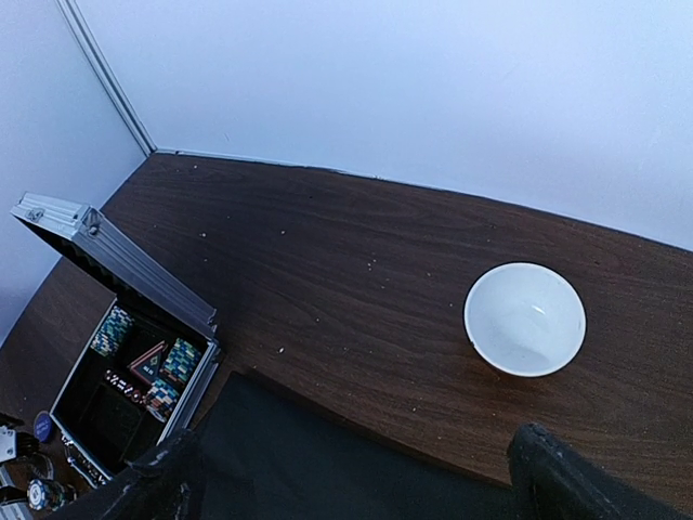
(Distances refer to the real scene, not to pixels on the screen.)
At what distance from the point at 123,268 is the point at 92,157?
0.629 meters

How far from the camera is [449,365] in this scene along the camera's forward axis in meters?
0.349

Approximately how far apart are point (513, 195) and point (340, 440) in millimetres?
367

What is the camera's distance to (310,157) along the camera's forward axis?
583 mm

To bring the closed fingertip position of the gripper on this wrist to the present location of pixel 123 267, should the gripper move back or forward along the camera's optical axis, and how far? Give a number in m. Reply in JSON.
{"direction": "forward", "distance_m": 0.166}

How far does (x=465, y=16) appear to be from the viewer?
308mm

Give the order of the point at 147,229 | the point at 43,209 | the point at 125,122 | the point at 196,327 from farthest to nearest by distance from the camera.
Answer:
the point at 125,122
the point at 147,229
the point at 196,327
the point at 43,209

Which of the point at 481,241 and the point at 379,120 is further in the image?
the point at 379,120

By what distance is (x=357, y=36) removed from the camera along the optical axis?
1.245 ft

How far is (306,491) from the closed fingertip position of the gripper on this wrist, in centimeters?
25.9

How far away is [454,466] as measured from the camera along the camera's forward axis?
28.7cm

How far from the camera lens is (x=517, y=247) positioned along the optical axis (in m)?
0.417

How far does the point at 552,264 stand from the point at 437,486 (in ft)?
0.910

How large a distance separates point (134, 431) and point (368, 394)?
11.07 inches

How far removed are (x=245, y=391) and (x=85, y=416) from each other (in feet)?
0.821

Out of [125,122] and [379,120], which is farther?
[125,122]

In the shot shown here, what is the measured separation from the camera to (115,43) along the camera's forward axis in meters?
0.553

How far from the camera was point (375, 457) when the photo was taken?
30.2 cm

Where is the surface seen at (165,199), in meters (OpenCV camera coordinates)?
(-0.351, -0.109, 0.627)

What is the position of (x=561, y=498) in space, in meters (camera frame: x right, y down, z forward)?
(0.047, 0.054, 0.061)

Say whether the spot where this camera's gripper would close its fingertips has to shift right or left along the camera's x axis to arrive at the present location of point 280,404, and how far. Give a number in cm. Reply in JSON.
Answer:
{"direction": "left", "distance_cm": 7.2}

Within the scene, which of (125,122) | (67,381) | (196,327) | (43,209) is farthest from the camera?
(125,122)

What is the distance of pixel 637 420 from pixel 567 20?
1.293 feet

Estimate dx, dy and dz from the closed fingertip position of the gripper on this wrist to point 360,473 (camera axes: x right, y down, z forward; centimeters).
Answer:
(0.6, 14.1, 20.3)

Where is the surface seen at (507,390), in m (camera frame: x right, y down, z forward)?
(0.150, 0.128, 0.320)

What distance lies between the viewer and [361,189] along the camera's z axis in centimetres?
53.1
